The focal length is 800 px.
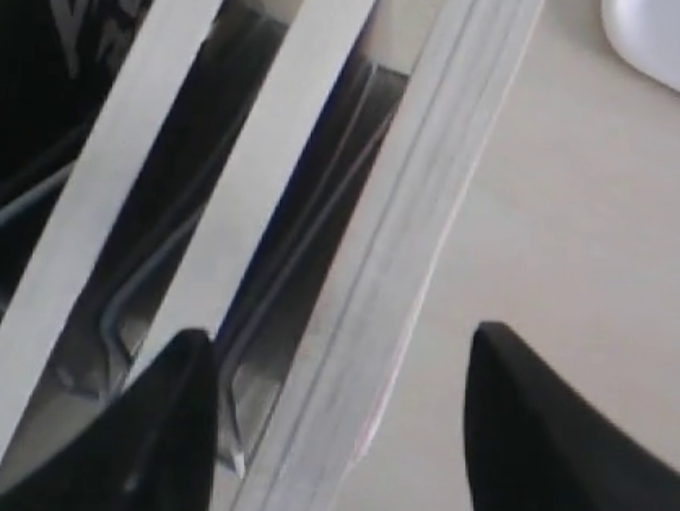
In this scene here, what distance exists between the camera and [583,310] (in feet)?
1.117

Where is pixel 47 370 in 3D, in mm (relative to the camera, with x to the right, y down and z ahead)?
(-54, 21, 152)

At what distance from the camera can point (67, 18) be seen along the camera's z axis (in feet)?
0.590

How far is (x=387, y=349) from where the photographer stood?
138mm

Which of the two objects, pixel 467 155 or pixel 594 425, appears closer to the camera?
pixel 594 425

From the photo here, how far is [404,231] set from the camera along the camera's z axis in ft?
0.437

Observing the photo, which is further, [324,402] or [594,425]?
[324,402]

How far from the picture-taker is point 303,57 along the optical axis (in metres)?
0.140

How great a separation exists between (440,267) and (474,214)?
2.7 cm

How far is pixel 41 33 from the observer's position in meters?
0.172

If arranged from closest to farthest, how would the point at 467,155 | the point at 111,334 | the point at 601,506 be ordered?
the point at 601,506, the point at 467,155, the point at 111,334

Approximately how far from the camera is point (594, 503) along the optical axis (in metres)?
0.075

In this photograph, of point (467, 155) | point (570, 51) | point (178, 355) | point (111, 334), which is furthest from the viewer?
point (570, 51)

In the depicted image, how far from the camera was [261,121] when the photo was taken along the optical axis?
0.462 ft

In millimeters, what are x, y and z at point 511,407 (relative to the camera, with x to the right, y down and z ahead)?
(20, 17, 95)

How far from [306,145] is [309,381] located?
41mm

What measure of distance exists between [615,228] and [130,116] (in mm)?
247

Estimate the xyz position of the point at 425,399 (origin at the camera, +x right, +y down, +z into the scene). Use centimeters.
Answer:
(3.6, 6.1, 35.1)

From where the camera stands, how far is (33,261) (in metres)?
0.147

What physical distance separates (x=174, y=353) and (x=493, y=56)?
7.1cm

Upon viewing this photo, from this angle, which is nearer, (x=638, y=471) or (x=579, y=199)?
(x=638, y=471)

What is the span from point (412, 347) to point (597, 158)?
11.2cm

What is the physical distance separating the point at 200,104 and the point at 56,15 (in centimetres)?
4.1
